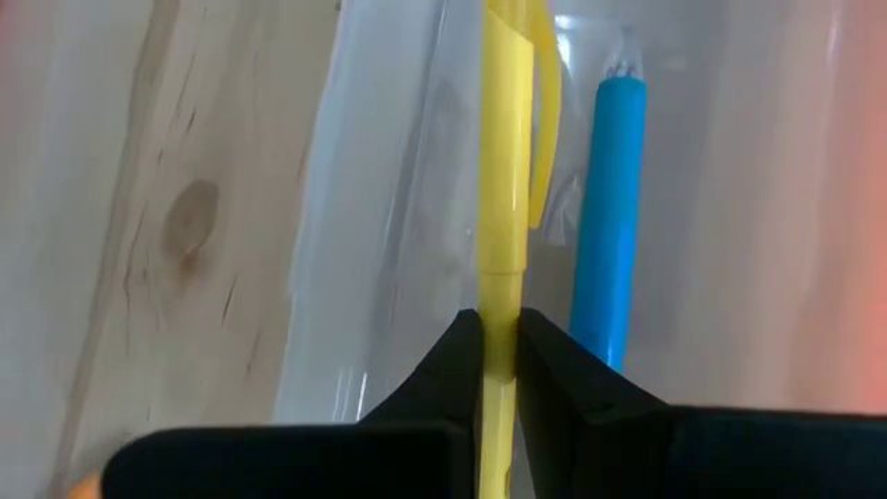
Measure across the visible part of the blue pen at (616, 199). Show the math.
Real size ≈ 1.4 cm
Edge pixels: (583, 196), (639, 202)
Size in pixels = √((639 - 583)² + (202 - 196)²) = 56 px
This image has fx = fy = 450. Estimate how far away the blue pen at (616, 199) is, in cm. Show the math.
Distance from the camera = focal length × real size / size in pixels = 450 × 1.4 / 56 = 11.2 cm
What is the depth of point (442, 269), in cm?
13.1
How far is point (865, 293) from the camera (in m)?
0.115
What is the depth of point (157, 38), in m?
0.152
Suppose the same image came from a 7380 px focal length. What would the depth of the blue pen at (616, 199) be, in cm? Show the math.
Distance from the camera = focal length × real size / size in pixels = 7380 × 1.4 / 56 = 184.5 cm
